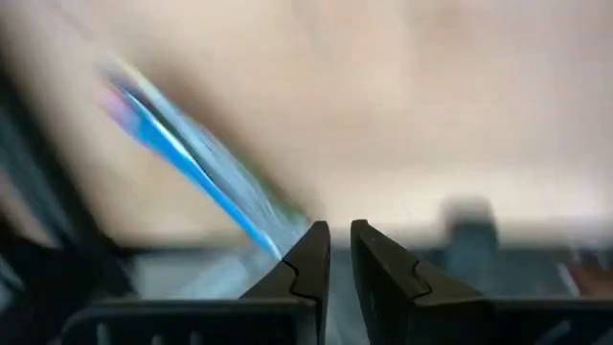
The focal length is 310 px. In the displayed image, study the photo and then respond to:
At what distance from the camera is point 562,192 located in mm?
193

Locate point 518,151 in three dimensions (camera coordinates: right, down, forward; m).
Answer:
(0.121, -0.014, 0.178)

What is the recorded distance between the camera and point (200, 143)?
0.16m

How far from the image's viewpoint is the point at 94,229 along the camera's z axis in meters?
0.20

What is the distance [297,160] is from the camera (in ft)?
0.59

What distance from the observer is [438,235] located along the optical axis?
0.21 m

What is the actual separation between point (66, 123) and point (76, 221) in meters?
0.07

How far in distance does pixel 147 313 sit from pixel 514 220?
22.8 cm

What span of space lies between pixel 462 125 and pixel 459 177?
0.04 meters

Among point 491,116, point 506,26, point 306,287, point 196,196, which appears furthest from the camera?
point 196,196

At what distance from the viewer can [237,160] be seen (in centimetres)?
17.3

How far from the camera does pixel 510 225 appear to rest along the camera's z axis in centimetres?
20.5

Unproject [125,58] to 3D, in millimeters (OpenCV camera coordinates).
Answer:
(-85, -54, 142)

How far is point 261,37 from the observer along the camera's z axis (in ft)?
0.46

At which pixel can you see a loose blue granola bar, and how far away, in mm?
(192, 164), 161 mm

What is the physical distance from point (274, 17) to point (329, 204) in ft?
0.36

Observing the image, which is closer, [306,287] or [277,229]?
[306,287]

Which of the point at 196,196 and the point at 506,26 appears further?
the point at 196,196
